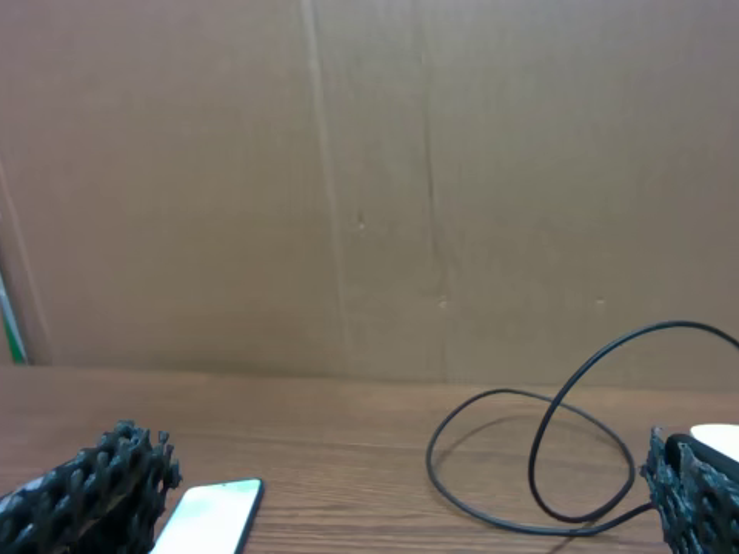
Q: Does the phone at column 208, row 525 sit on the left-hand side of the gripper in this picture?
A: Yes.
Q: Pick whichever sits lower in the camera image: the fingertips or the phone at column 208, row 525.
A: The phone at column 208, row 525.
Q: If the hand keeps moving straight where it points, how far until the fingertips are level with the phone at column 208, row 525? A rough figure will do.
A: About 9in.
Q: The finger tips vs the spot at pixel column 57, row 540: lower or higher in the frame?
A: Higher.
